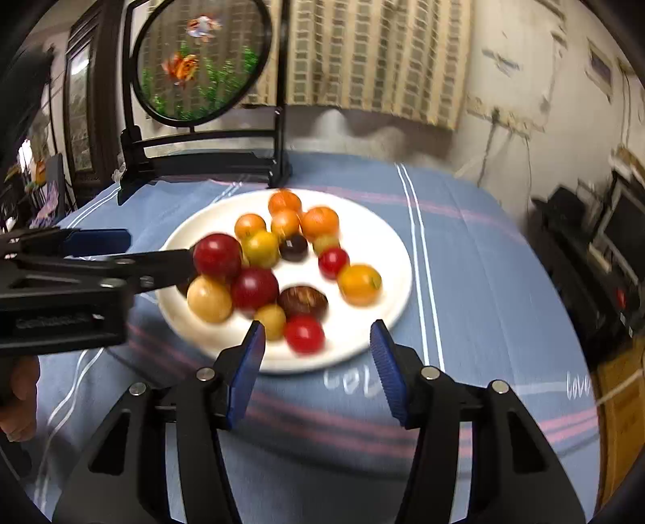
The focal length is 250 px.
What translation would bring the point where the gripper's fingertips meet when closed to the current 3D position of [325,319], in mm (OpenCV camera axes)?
(4, 12, 82)

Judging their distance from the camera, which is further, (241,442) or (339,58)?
(339,58)

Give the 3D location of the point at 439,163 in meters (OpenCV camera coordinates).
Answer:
(0.503, -0.418, 0.893)

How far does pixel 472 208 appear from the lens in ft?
1.22

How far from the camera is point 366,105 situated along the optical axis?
0.76m

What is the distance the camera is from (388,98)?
0.75m

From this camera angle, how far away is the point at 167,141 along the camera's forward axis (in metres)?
0.37

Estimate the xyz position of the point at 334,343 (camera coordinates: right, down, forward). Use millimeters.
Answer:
(12, 63, 186)

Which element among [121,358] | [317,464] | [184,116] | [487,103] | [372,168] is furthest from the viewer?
[487,103]

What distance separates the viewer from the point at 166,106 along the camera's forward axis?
32.9 centimetres

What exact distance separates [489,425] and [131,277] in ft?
0.47

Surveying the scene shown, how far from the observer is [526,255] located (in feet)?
0.97

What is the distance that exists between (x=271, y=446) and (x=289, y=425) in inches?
0.80

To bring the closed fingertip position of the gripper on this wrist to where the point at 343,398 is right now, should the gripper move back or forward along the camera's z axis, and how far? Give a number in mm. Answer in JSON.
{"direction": "forward", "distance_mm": 30}

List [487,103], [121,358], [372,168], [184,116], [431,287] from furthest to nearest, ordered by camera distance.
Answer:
1. [487,103]
2. [372,168]
3. [184,116]
4. [431,287]
5. [121,358]

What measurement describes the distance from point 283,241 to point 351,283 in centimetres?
9.0

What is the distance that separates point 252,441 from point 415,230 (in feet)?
0.98

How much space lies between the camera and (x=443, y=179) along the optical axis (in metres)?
0.47

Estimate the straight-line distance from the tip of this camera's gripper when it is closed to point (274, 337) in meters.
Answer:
0.06

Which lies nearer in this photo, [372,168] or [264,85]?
[372,168]

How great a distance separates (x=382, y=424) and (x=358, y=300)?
10.5 centimetres

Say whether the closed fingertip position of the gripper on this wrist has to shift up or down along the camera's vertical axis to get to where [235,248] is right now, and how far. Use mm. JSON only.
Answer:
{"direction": "up", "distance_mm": 48}

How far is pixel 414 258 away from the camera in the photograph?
273mm

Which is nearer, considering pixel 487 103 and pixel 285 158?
pixel 285 158

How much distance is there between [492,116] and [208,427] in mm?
1178

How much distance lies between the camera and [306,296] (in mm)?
200

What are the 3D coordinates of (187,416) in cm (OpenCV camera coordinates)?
(-3.8, 4.4, 5.3)
